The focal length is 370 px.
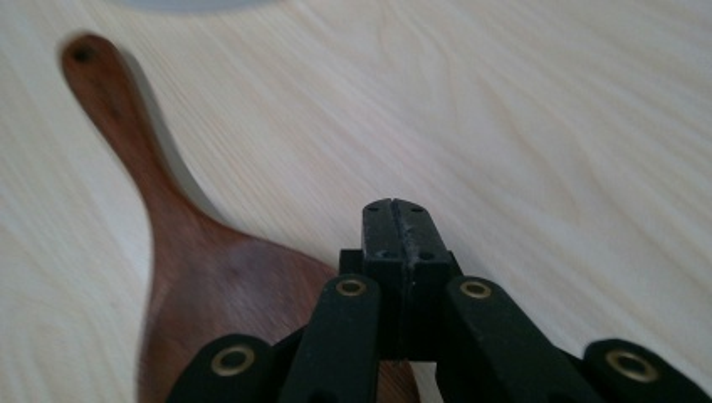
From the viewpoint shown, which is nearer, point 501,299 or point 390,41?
point 501,299

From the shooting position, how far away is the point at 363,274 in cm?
7.7

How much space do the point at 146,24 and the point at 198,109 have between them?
2.40 inches

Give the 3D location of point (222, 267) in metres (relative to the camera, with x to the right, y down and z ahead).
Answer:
(-0.038, 0.019, 0.105)

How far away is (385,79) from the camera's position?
0.156m

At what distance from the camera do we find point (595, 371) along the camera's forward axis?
0.053 meters

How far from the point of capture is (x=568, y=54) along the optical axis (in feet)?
0.514

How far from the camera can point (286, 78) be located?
0.520 feet

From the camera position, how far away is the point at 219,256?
0.107m

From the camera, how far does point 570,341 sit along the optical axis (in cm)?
11.5

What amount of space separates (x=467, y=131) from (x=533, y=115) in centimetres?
2.8

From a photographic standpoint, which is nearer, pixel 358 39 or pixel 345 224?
pixel 345 224

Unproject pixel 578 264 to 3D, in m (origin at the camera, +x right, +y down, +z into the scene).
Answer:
(0.076, 0.022, 0.123)

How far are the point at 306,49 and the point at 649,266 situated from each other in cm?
15.7

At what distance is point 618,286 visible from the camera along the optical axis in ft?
0.394

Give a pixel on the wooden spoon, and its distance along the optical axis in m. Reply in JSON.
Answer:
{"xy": [197, 277], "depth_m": 0.105}

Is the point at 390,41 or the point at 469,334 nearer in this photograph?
the point at 469,334

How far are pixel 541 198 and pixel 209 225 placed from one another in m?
0.115
